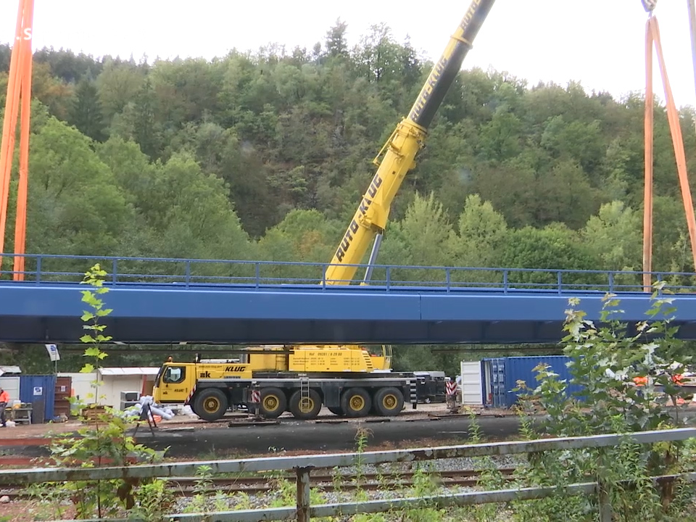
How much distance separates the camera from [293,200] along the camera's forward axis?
2980 inches

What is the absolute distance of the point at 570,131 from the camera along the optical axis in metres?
75.7

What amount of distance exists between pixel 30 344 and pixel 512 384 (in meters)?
18.4

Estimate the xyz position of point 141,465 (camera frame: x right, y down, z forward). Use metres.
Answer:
(-1.35, 1.34, 4.52)

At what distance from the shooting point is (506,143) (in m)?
76.7

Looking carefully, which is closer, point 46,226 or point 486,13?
point 486,13

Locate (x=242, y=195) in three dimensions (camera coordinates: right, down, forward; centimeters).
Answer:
(-1137, -708, 7400)

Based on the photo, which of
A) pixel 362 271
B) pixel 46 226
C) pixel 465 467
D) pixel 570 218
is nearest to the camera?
pixel 465 467

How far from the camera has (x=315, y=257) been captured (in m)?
51.0

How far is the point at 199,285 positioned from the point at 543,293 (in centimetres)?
838

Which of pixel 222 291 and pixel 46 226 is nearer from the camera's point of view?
pixel 222 291

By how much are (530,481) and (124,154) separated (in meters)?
56.2

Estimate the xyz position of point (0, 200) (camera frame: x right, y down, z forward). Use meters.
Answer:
(-6.88, -1.20, 13.67)

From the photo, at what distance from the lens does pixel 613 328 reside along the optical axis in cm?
667

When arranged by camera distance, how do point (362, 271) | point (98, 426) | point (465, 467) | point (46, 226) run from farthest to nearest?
1. point (46, 226)
2. point (362, 271)
3. point (465, 467)
4. point (98, 426)

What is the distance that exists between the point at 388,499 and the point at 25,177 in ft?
40.6

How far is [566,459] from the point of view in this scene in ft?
17.4

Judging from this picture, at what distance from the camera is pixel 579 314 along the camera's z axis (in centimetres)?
595

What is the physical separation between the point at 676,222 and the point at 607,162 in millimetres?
21129

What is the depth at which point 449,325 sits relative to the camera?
56.2 feet

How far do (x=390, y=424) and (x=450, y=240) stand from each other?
115 ft

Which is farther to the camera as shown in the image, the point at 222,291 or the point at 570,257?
the point at 570,257

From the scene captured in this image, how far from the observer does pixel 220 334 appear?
16.1 m
